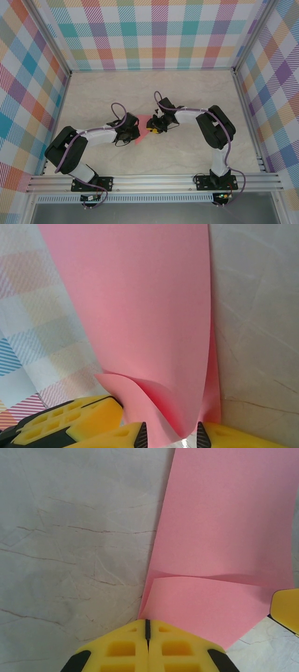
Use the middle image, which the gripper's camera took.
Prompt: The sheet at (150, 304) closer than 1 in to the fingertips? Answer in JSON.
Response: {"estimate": false}

